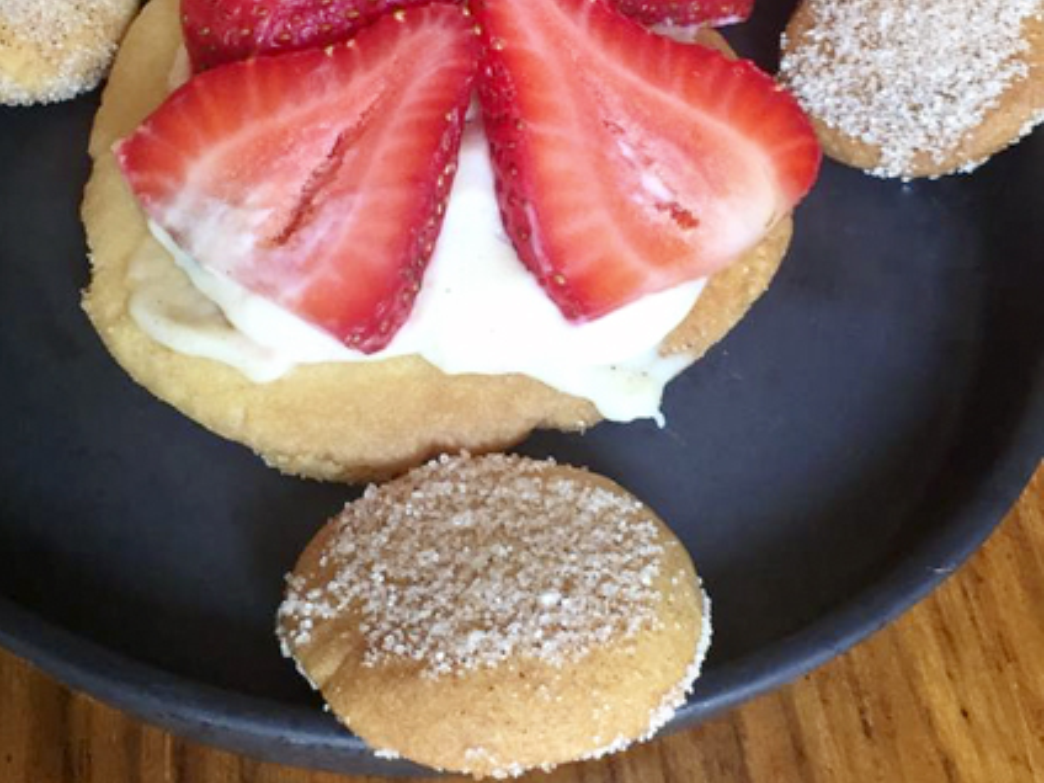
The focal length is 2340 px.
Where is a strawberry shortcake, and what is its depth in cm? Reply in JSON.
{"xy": [439, 163], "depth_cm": 25.7}
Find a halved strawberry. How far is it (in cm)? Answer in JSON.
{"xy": [316, 168], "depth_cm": 25.8}
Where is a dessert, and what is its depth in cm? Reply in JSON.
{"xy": [454, 318], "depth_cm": 26.3}
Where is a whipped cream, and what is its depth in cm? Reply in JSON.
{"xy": [449, 299], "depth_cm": 26.3}
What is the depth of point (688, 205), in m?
0.263
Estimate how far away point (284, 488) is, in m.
0.267
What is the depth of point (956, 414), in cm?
27.6
